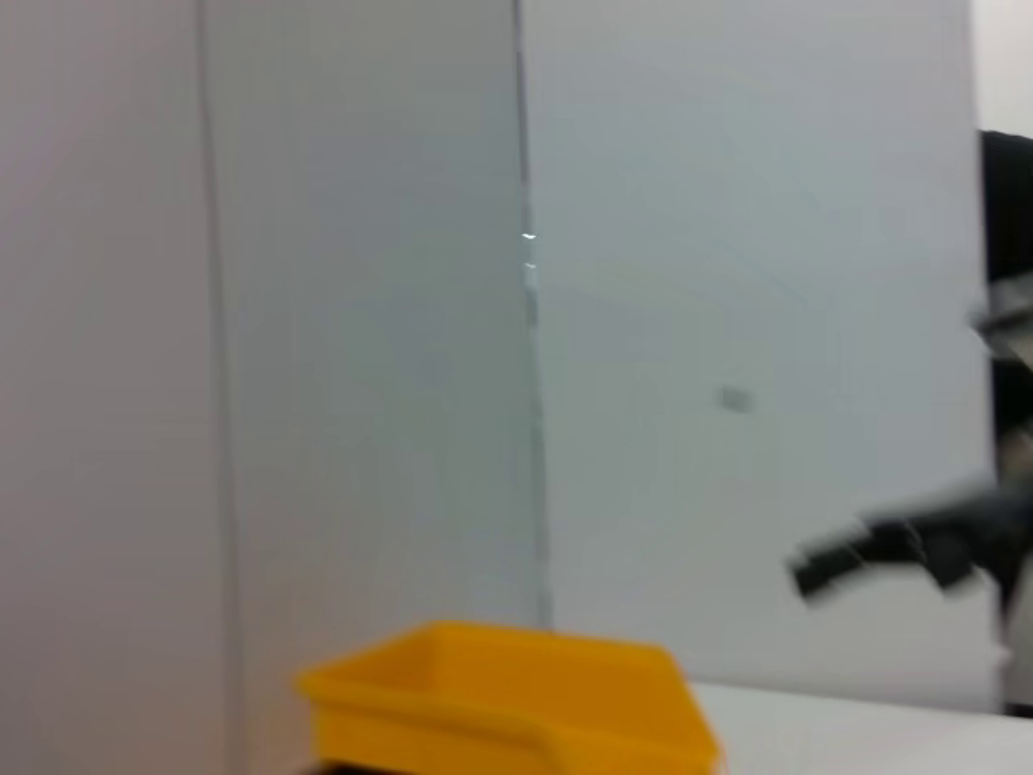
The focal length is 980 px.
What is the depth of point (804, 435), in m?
0.853
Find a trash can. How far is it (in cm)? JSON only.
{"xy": [517, 693], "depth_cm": 65.5}
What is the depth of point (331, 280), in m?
0.726
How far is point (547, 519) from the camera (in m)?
0.969
